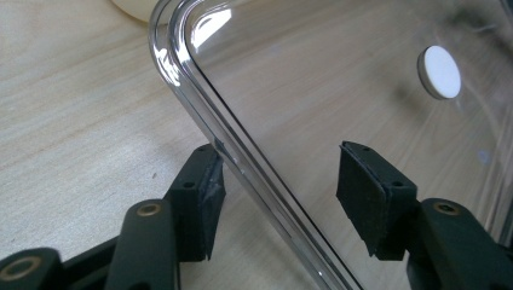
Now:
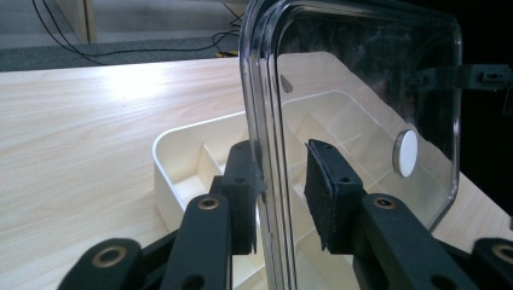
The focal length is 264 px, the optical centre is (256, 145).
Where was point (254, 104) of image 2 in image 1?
moved
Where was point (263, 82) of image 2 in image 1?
moved
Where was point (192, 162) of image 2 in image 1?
out of view
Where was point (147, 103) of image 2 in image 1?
out of view
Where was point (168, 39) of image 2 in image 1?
out of view
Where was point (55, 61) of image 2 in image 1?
out of view
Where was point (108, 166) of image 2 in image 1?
out of view
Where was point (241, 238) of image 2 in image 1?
on the gripper
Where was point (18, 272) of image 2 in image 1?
out of view
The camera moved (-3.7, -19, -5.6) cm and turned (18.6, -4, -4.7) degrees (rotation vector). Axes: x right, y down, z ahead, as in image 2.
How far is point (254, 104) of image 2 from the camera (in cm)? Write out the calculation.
Same point in image 1: it moved, so can't triangulate
Depth: about 9.0 cm
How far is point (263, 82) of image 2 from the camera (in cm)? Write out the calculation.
Same point in image 1: it moved, so can't triangulate
Depth: about 8.8 cm
